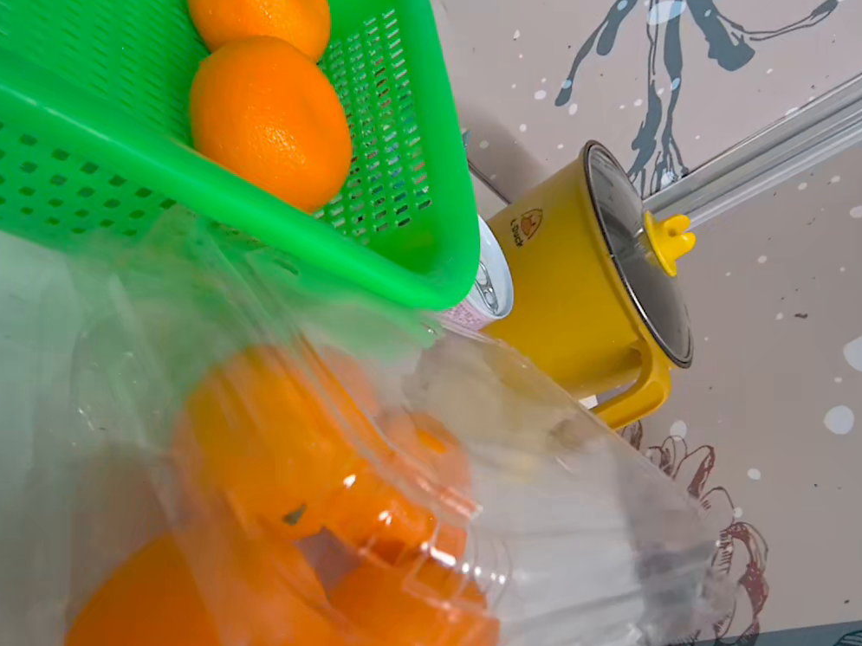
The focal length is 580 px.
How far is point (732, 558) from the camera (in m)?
0.554
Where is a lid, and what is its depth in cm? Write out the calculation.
Pixel: (617, 201)
Opposite edges: (601, 145), (681, 367)
Span in pixels = sqrt((681 - 601)^2 + (367 - 145)^2) = 236 px
True span ≈ 16.7 cm
Depth = focal length * true span / span in pixels = 580 * 16.7 / 236 = 41.0 cm
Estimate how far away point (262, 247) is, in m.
0.200
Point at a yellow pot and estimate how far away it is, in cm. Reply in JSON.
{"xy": [599, 319], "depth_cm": 38.8}
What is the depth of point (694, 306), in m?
0.641
